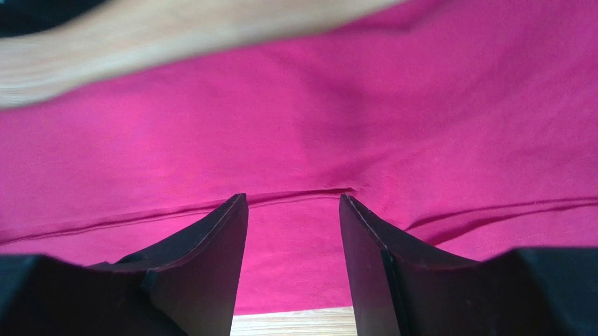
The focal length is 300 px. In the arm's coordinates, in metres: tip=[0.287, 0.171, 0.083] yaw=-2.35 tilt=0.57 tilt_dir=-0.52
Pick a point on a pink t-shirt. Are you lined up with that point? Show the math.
Pink t-shirt: pixel (420, 111)
Spot straight below the gripper: (310, 160)
Error right in the picture ≈ 0.069 m
Error up in the picture ≈ 0.036 m
Picture right, in the arm's axes = (cos(yaw), sin(yaw)) = (cos(-2.35), sin(-2.35)) = (-0.703, -0.711)
Picture up, in the arm's axes = (-sin(yaw), cos(yaw)) = (0.711, -0.703)
Move = error right * picture right + error up * picture up = 0.069 * (-0.703, -0.711) + 0.036 * (0.711, -0.703) = (-0.023, -0.074) m
New position = tip + move = (0.287, 0.171) + (-0.023, -0.074) = (0.264, 0.097) m
Distance to move = sqrt((-0.023)^2 + (-0.074)^2) = 0.077 m
Lined up (within 0.02 m)? 0.077 >= 0.02, so no
